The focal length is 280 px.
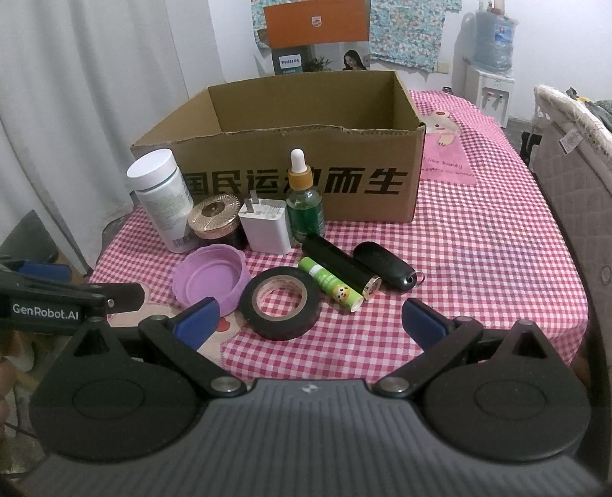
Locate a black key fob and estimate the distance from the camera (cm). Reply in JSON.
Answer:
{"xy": [384, 266], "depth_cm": 23.0}

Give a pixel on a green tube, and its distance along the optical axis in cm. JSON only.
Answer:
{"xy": [331, 285], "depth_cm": 22.3}

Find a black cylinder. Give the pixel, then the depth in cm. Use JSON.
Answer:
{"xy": [340, 264], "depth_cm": 23.1}

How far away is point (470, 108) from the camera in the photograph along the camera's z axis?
503 mm

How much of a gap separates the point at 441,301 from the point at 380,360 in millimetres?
75

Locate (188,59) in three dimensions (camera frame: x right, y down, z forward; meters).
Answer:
(-0.659, -0.972, 1.217)

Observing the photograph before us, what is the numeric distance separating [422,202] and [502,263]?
0.115 metres

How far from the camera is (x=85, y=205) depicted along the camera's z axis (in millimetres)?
901

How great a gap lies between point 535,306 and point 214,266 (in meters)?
0.305

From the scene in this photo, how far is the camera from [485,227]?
0.877ft

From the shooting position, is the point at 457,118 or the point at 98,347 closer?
the point at 98,347

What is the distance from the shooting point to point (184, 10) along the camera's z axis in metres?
1.008

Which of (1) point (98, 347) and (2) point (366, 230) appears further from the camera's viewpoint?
(2) point (366, 230)

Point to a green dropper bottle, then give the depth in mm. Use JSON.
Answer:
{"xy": [304, 203], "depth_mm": 245}

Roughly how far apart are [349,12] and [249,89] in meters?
0.883

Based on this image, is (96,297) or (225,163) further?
(225,163)

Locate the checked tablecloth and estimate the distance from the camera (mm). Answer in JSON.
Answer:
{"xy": [478, 249], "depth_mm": 248}

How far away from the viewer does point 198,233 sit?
10.20 inches

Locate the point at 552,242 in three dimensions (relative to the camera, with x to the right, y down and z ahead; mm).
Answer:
(270, 4, 234)

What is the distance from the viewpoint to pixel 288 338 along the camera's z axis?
0.205 metres

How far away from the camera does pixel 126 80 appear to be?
934 mm

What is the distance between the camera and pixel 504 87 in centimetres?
122.7

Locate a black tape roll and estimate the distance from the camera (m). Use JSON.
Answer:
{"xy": [281, 302], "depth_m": 0.233}
